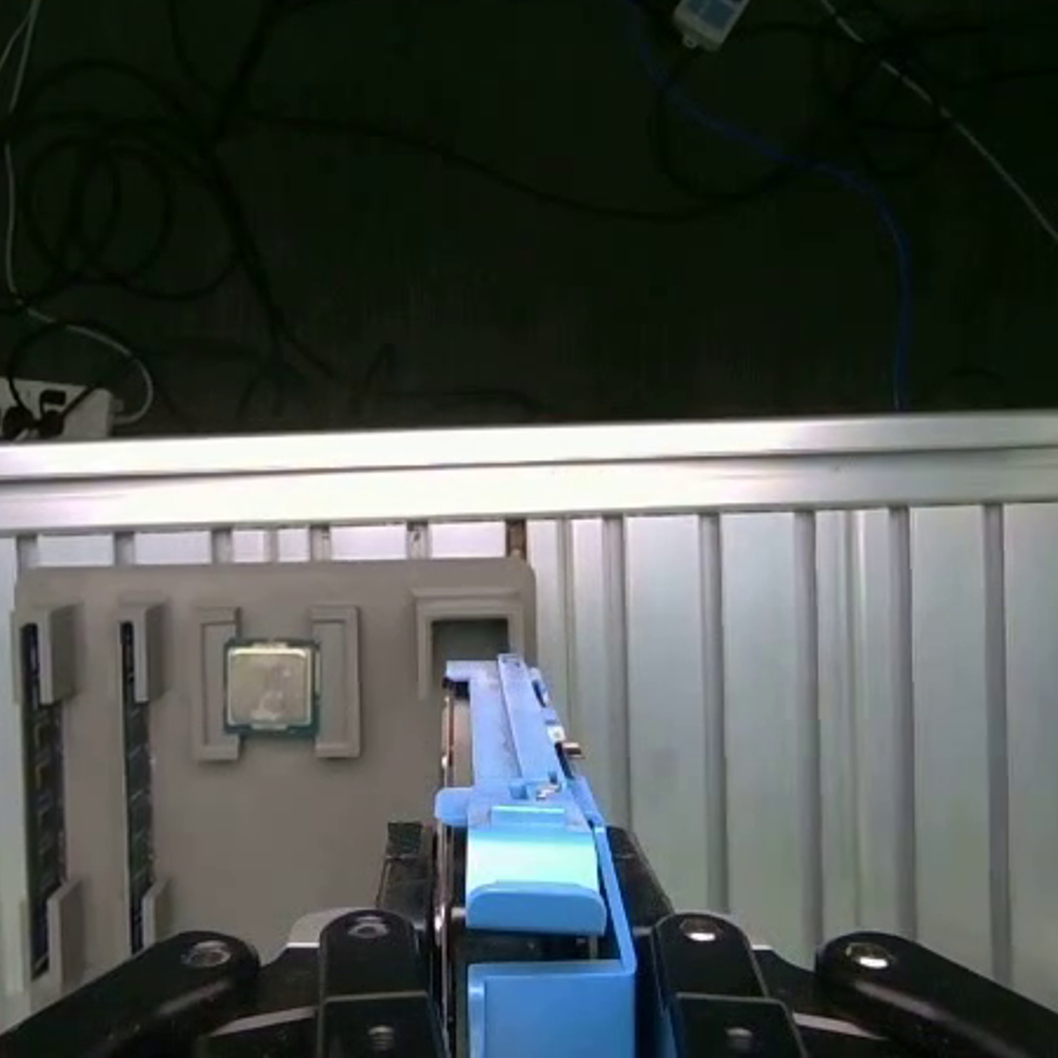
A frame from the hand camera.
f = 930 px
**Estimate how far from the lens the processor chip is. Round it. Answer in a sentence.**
The picture puts the processor chip at a depth of 36 centimetres.

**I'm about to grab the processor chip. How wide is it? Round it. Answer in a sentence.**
From the image, the width of the processor chip is estimated at 3 centimetres.

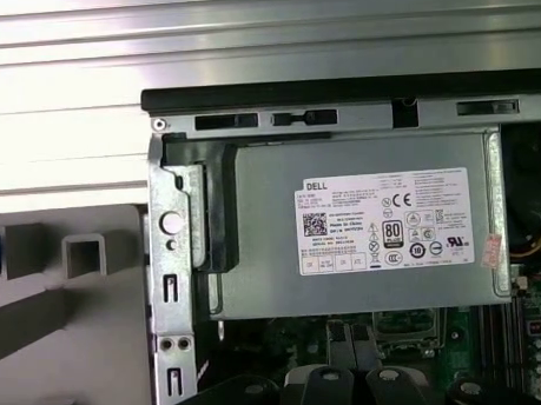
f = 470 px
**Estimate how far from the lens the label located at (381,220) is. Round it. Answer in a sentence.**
The picture puts the label located at (381,220) at a depth of 21 centimetres.

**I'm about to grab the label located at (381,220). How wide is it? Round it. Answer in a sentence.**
From the image, the width of the label located at (381,220) is estimated at 4 centimetres.

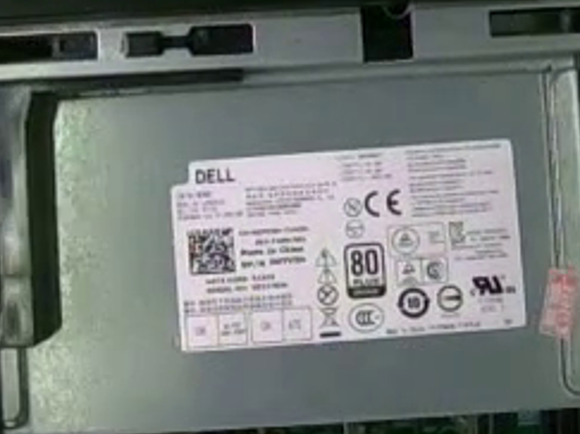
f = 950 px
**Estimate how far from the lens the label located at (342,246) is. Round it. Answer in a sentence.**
The picture puts the label located at (342,246) at a depth of 21 centimetres.

